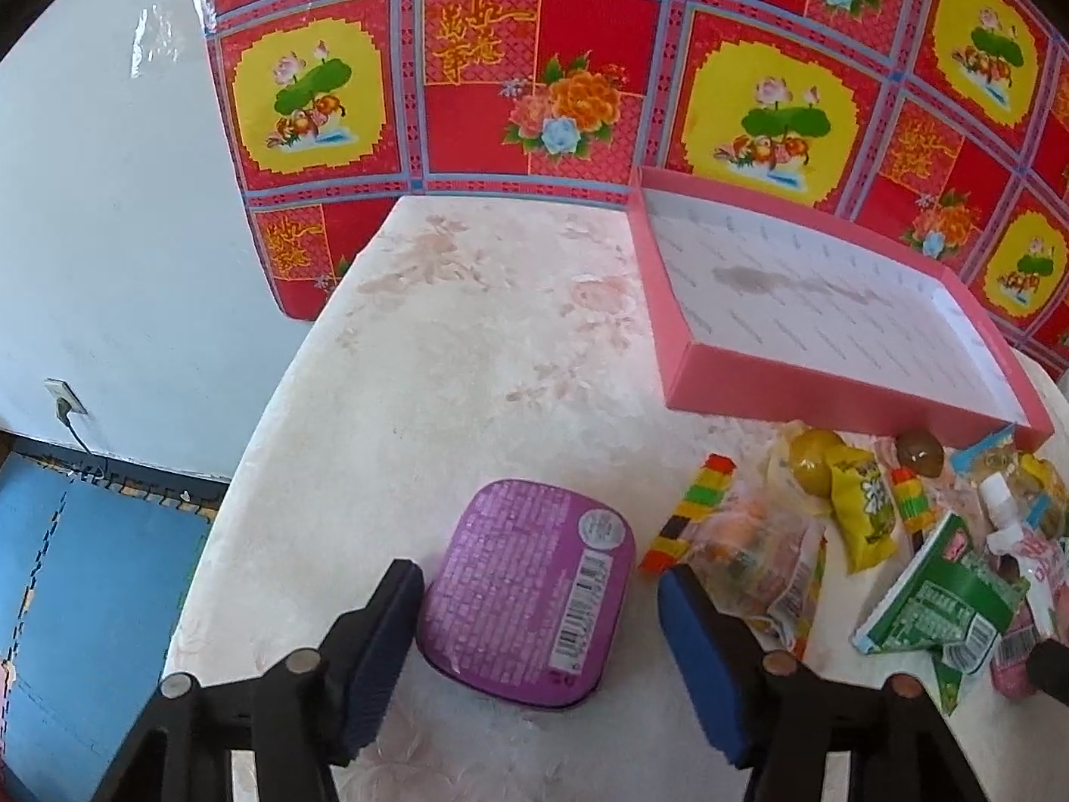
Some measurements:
Is the purple tin at (527,590)'s width under 0.86 inches? Return a boolean.
Answer:
false
Work out how far the empty pink tray at (822,388) is from the camera's viewpoint.
Answer:
The depth is 5.9 inches.
closest to cam between the purple tin at (527,590) and the pale table at (482,358)?
Answer:
Pretty sure it's the purple tin.
